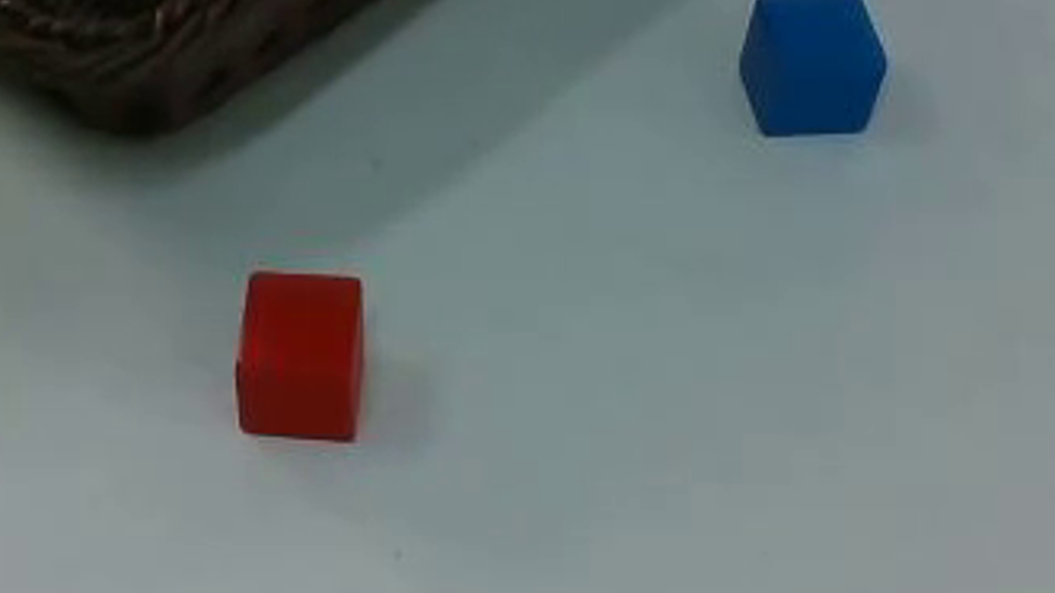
If we keep only the pixel columns to the right of the red block at (301, 355)'s center, is the small blue block at (817, 62)'s center kept?
1) no 2) yes
2
Which side edge, right or left, would the red block at (301, 355) leave the frame through if it took the longest horizontal path out?
1) right 2) left
1
If objects in the photo were listed from top to bottom, which of the red block at (301, 355) or the small blue block at (817, 62) would come later?
1) the red block 2) the small blue block
1
If a banner gradually covered the image from the bottom up, which of the small blue block at (817, 62) or the red block at (301, 355) would be hidden first?
1) the red block 2) the small blue block
1
